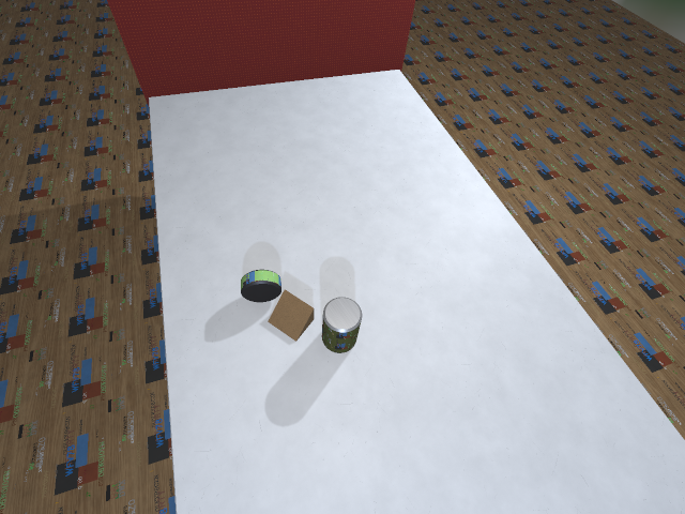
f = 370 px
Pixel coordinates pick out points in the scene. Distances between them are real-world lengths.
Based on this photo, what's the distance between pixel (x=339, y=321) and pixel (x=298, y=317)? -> 12.4 centimeters
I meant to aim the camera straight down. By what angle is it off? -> 36°
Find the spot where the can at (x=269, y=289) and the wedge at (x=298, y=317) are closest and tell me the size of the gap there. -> 0.8 centimeters
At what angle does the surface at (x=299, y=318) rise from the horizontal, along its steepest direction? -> 40°
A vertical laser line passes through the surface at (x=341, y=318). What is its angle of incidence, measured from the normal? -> 0°
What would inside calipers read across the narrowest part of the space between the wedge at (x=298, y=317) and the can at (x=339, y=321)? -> 3.1 centimeters
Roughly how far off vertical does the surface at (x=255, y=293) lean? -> 0°
